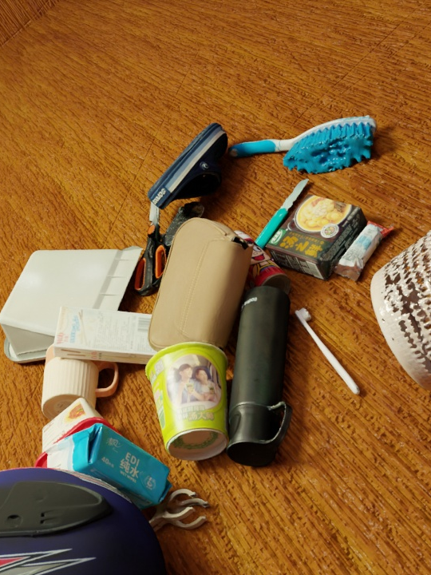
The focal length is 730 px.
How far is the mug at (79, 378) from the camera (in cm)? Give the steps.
Opposite edges: (42, 381), (119, 381)
Physical size across the line of sight ≈ 11.6 cm
Apparent size = 119 − 42 = 77 px
Depth = focal length × physical size ÷ apparent size = 730 × 11.6 ÷ 77 = 110.0 cm
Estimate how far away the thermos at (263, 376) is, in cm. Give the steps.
Opposite edges: (270, 285), (255, 467)
Physical size across the line of sight ≈ 23.3 cm
Apparent size = √((270 − 255)² + (467 − 285)²) = 183 px
Depth = focal length × physical size ÷ apparent size = 730 × 23.3 ÷ 183 = 92.9 cm
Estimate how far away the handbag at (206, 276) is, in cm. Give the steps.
Opposite edges: (197, 217), (160, 350)
Physical size across the line of sight ≈ 19.8 cm
Apparent size = √((197 − 160)² + (350 − 217)²) = 138 px
Depth = focal length × physical size ÷ apparent size = 730 × 19.8 ÷ 138 = 104.7 cm
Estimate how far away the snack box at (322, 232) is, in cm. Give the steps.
Opposite edges: (339, 201), (292, 269)
Physical size across the line of sight ≈ 12.4 cm
Apparent size = √((339 − 292)² + (269 − 201)²) = 83 px
Depth = focal length × physical size ÷ apparent size = 730 × 12.4 ÷ 83 = 109.1 cm
